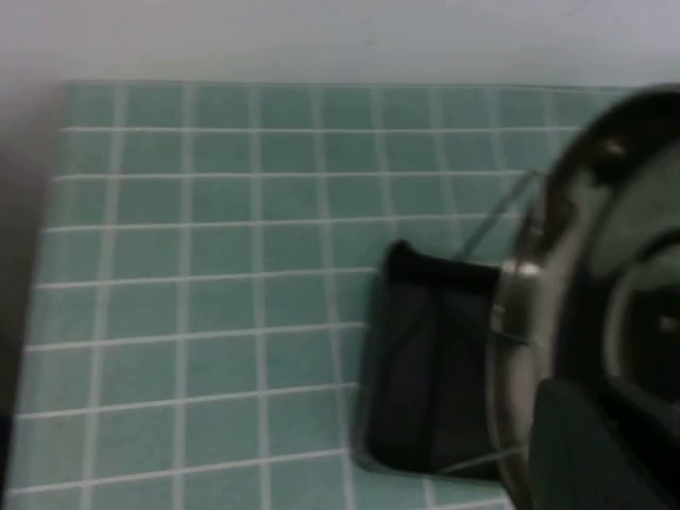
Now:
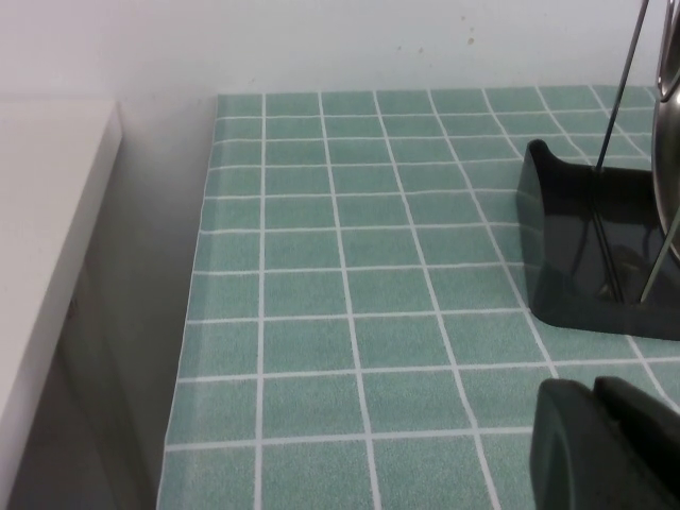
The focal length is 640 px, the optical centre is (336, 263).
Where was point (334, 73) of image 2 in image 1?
[203, 66]
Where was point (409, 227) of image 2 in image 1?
[254, 333]
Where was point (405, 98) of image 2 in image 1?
[285, 99]
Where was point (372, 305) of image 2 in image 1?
[203, 453]
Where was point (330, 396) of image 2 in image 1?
out of view
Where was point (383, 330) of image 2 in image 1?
[208, 490]
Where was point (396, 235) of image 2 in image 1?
[239, 346]
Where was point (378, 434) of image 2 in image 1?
out of view
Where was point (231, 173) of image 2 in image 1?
[71, 236]
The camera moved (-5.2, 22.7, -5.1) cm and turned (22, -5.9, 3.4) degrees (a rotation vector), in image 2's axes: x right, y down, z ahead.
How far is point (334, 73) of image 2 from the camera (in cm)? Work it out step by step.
Same point in image 1: (203, 66)
Lens distortion: small
With the camera's turn undone = (203, 66) rotated by (-22, 5.9, -3.4) degrees = (271, 325)
Shift in y = 325 − 73 = 252 px
Pixels from centre = 325 − 263 = 62 px
Depth = (focal length × move down − pixels from centre × move ahead) / shift = (640 × 22.7 − 62 × (-5.1)) / 252 = (14528 − (-316.2)) / 252 = 14844.2 / 252 = 58.9 cm
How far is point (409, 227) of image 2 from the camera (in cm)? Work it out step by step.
Same point in image 1: (254, 333)
Lens distortion: small
With the camera's turn undone = (254, 333) rotated by (-22, 5.9, -3.4) degrees = (328, 609)
Shift in y = 609 − 227 = 382 px
Pixels from centre = 609 − 263 = 346 px
Depth = (focal length × move down − pixels from centre × move ahead) / shift = (640 × 22.7 − 346 × (-5.1)) / 382 = (14528 − (-1764.6)) / 382 = 16292.6 / 382 = 42.7 cm
